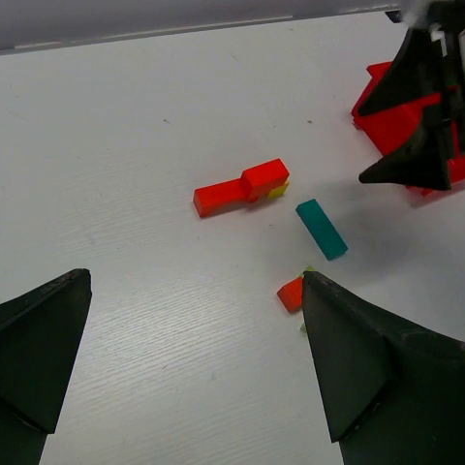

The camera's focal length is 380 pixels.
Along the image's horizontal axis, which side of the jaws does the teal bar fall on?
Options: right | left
right
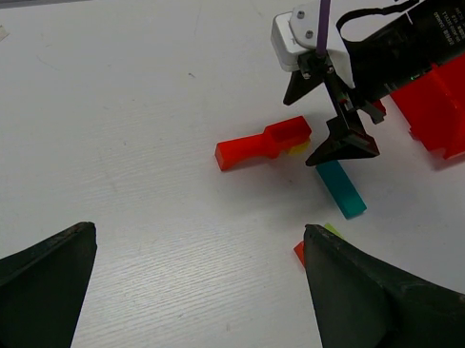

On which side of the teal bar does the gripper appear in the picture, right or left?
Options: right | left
left
